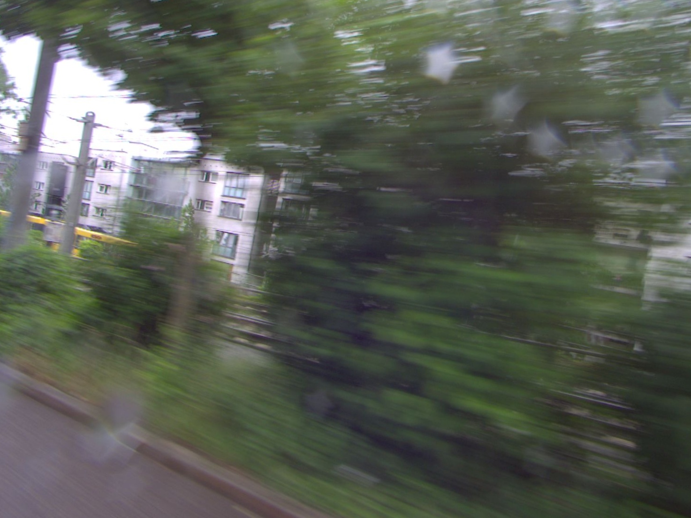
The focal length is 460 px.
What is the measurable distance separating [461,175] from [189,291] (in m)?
3.60

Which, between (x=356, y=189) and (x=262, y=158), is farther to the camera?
(x=262, y=158)

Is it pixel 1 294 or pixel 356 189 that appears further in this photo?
pixel 1 294

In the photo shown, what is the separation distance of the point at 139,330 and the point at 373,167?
446 centimetres

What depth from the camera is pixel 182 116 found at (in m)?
5.10

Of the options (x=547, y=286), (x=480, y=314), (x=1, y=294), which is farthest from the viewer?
(x=1, y=294)

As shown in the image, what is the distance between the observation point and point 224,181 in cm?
395

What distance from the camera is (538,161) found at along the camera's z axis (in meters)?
2.23

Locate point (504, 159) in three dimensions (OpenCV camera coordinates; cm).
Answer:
(80, -48, 229)

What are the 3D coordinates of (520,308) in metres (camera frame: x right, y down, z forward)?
(0.90, 0.25, 2.31)

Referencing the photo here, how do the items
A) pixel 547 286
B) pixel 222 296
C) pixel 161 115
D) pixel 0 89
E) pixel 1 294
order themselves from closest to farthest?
pixel 547 286 → pixel 161 115 → pixel 222 296 → pixel 1 294 → pixel 0 89

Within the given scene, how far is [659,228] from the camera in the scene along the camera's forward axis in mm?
3382

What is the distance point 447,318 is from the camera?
2.58 metres

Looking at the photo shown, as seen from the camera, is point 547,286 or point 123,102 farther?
point 123,102

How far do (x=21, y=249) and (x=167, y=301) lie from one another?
2718mm

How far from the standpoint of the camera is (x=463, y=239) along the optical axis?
2.55 m

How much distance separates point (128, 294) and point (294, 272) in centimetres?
248

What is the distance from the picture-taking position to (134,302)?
17.4ft

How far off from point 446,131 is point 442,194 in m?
0.35

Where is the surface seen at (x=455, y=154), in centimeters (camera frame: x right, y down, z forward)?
(54, -49, 224)

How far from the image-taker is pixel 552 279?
2.41 meters

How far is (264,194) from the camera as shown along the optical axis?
376 centimetres

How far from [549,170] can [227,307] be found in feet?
14.7
